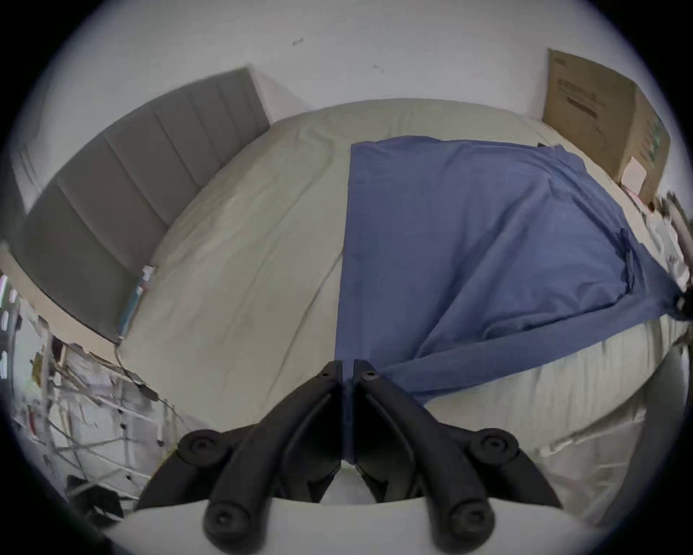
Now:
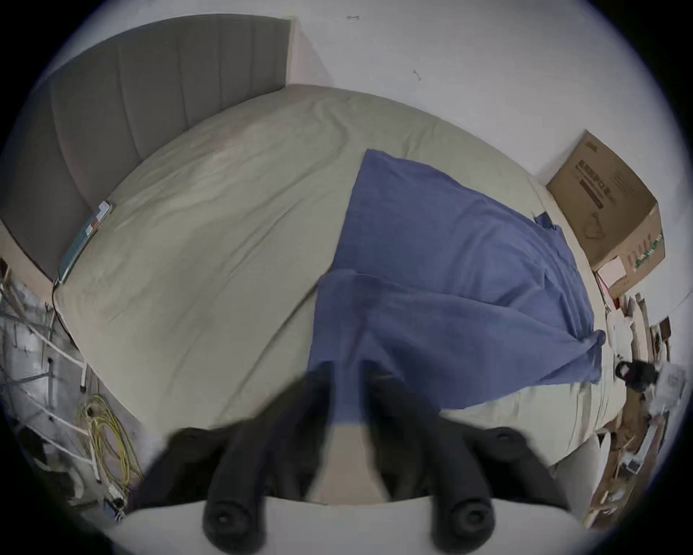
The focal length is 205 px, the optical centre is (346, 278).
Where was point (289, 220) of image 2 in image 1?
[301, 225]
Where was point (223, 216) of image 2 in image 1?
[249, 241]
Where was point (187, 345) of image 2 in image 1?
[236, 343]
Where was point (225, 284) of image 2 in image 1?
[260, 288]
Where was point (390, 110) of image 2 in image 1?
[367, 109]
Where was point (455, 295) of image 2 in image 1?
[467, 235]
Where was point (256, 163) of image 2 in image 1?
[264, 195]
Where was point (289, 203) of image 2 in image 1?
[298, 213]
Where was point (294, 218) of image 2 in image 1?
[305, 222]
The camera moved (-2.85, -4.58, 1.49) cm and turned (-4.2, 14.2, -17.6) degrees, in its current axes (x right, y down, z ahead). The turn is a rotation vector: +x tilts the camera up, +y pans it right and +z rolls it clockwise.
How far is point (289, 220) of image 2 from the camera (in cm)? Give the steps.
Match in image 1: (301, 225)
Lens distortion: small
With the camera's turn undone = (301, 225) rotated by (4.2, -14.2, 17.6) degrees = (266, 183)
Disparity in y = 183 − 220 = -37 px
Pixels from centre = 183 − 278 = -95 px
Depth = (focal length × move down − pixels from centre × move ahead) ÷ disparity = (205 × (-4.58) − (-95) × 1.49) ÷ (-37) = (-938.9 − (-141.55)) ÷ (-37) = -797.35 ÷ (-37) = 21.6 cm
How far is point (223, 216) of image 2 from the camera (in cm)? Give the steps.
Match in image 1: (249, 241)
Lens distortion: too large to triangulate
Depth ≈ 20.4 cm
